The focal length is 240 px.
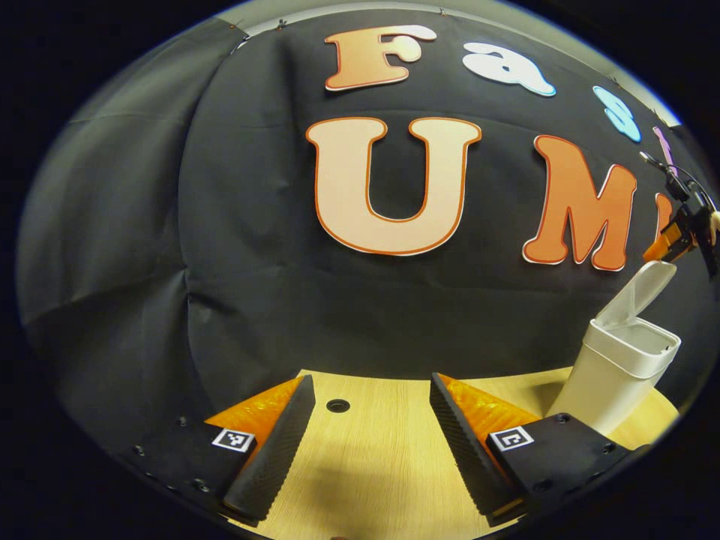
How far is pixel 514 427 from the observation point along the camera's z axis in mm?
60

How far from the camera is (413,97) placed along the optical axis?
0.364 metres

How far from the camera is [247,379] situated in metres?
0.490

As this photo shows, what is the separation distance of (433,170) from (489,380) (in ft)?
2.229

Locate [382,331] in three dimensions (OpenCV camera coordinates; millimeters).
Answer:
(54, 167, 559)

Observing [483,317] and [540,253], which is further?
[483,317]

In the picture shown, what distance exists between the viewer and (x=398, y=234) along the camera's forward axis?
465mm

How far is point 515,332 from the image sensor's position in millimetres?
503

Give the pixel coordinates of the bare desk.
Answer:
[373,481]

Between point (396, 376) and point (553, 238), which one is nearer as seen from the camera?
point (553, 238)

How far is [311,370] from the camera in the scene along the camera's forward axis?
64.8 cm

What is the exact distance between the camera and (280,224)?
0.492 m

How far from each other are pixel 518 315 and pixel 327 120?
0.670 meters

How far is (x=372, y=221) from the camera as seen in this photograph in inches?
18.31

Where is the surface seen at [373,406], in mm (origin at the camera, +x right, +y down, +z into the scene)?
(30, 404, 535)

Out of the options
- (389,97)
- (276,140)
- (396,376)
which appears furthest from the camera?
(396,376)

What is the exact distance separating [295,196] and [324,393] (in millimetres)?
581

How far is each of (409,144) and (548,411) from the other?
33.25 inches
